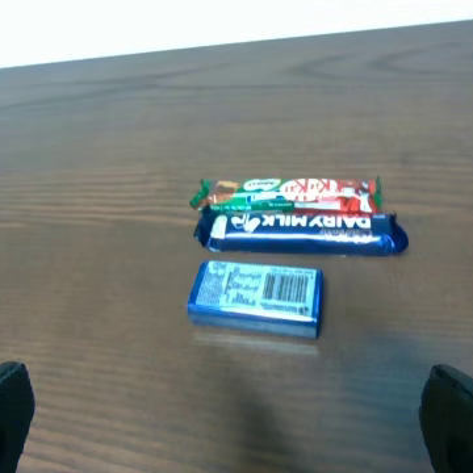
> Which side should the barcode packet be moved toward, right or left in this photo, to come in line with the gripper?
left
> The KitKat bar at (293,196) remains still. In the picture, must the barcode packet travel down or up to get to it?
up
> State whether the blue wrapper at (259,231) appears to the right or left of the fingertips in the image.
right
> gripper right or left of the KitKat bar?
left
